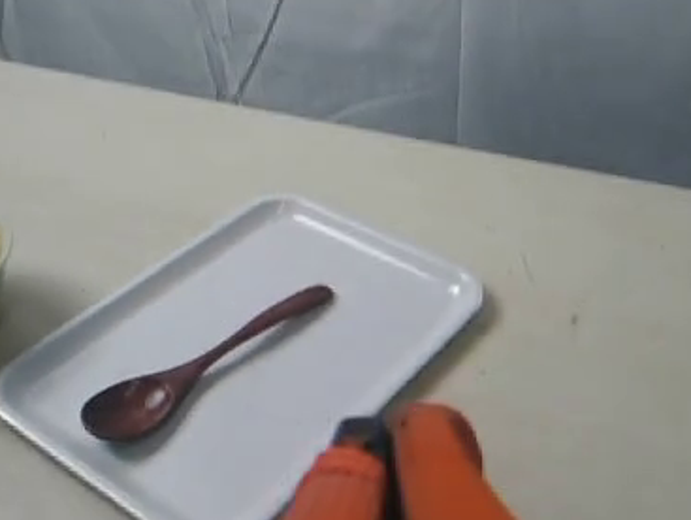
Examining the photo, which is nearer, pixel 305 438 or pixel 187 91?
pixel 305 438

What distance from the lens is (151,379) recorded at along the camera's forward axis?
0.531 m

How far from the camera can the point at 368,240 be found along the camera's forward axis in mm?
641

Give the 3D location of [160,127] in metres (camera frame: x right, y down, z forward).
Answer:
(-0.154, -0.111, 0.783)

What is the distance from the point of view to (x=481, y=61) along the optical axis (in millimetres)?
819

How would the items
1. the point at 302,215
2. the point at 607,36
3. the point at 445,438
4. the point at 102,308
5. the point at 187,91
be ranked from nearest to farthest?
the point at 445,438 < the point at 102,308 < the point at 302,215 < the point at 607,36 < the point at 187,91

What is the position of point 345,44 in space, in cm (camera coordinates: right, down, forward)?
(0.0, -20.4, 87.3)

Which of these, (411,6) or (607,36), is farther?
(411,6)

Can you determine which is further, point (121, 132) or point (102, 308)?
point (121, 132)

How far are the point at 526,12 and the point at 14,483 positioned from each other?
0.537 m

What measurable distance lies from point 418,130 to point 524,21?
0.521 ft

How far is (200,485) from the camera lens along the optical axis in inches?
19.21

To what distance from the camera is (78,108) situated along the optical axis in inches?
31.99

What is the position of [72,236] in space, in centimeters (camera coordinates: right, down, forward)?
(-19.2, -1.7, 66.5)

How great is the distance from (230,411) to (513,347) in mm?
172

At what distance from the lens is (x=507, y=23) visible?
787 millimetres

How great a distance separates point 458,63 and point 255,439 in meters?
0.448

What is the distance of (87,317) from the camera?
22.81 inches

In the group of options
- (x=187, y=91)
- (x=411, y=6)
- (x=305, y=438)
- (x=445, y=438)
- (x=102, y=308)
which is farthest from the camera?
(x=187, y=91)

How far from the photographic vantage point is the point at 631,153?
0.811 m

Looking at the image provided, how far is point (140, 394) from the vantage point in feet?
1.715

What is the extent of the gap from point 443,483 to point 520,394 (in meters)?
0.447
